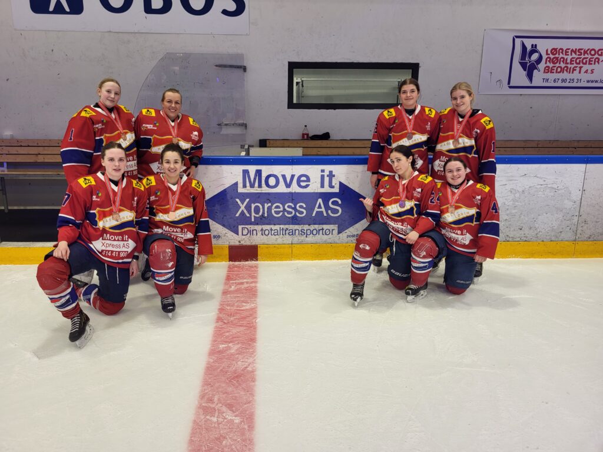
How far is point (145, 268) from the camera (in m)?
4.196
